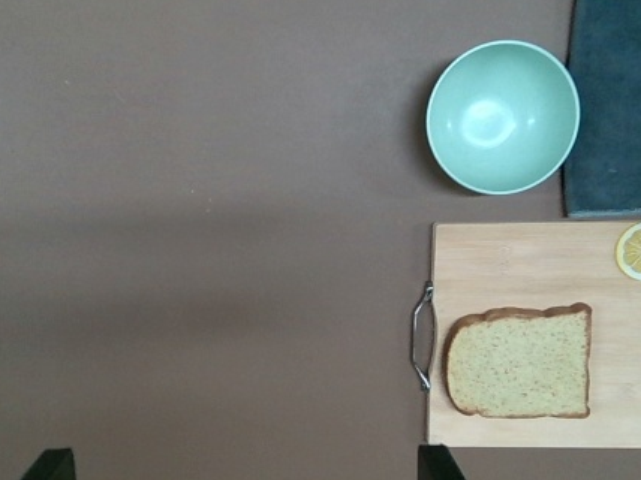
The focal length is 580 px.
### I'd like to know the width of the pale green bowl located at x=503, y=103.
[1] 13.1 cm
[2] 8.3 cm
1

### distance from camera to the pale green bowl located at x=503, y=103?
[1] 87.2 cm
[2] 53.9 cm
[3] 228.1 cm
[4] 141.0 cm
2

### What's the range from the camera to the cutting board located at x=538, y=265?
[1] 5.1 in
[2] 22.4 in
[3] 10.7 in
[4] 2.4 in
2

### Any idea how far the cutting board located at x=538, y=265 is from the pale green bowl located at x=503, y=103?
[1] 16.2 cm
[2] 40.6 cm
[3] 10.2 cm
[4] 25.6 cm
1

